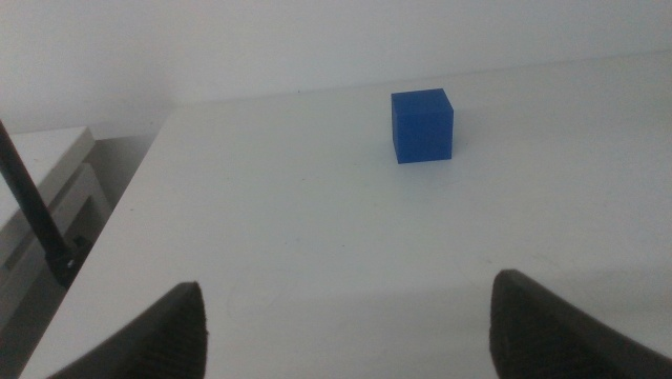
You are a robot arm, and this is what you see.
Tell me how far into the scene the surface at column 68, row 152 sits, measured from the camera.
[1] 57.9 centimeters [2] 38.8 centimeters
1
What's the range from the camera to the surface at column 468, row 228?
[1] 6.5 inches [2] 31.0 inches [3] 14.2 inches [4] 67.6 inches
3
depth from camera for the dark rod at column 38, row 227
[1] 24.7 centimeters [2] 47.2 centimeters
2
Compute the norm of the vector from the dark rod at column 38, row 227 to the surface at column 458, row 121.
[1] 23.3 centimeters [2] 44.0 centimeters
2
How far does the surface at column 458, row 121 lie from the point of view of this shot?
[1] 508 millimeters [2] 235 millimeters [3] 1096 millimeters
1
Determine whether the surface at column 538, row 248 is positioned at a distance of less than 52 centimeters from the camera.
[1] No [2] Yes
2
